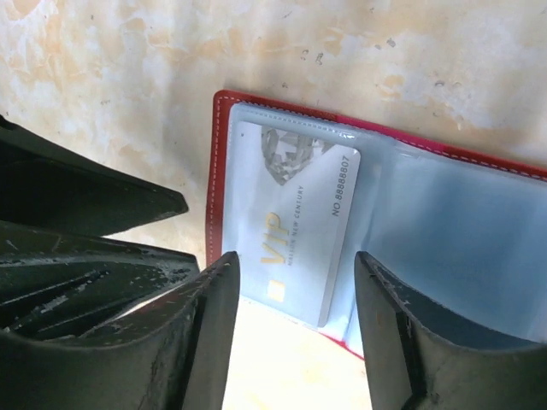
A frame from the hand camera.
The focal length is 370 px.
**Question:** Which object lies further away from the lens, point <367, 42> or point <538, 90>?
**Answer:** point <367, 42>

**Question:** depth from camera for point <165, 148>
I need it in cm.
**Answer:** around 20.8cm

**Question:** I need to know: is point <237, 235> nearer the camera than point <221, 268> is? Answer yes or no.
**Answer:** no

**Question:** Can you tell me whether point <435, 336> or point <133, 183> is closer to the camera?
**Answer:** point <435, 336>

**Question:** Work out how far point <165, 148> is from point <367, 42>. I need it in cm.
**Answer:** around 12.4cm

